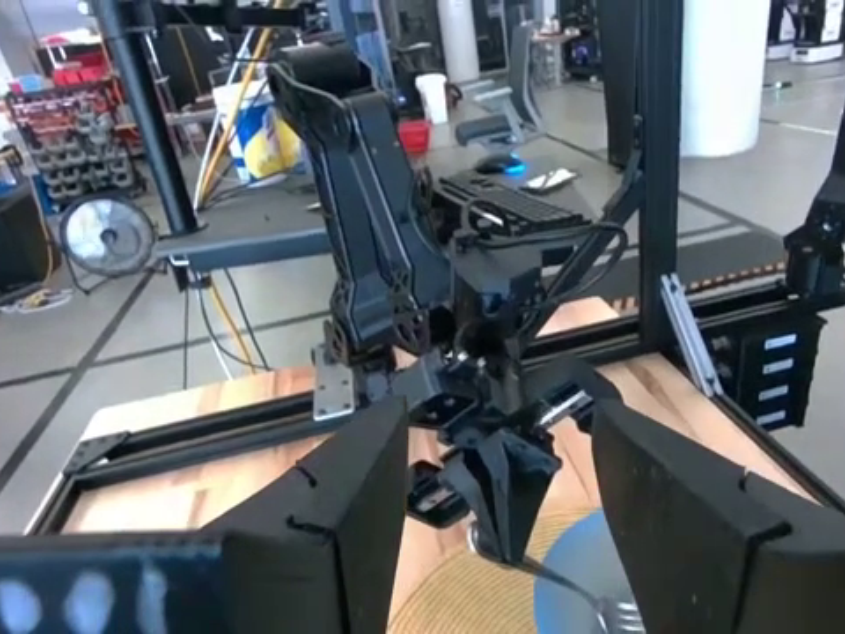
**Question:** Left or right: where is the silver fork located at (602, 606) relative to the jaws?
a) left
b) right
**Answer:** b) right

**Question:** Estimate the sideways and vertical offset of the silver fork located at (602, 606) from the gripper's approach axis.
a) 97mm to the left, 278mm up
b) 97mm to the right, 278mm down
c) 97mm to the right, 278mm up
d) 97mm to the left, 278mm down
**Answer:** b) 97mm to the right, 278mm down

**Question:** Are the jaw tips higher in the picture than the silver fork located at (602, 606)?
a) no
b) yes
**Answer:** b) yes

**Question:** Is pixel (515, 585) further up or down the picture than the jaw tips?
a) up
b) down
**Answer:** b) down

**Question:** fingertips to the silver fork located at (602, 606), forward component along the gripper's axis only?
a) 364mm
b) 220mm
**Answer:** b) 220mm

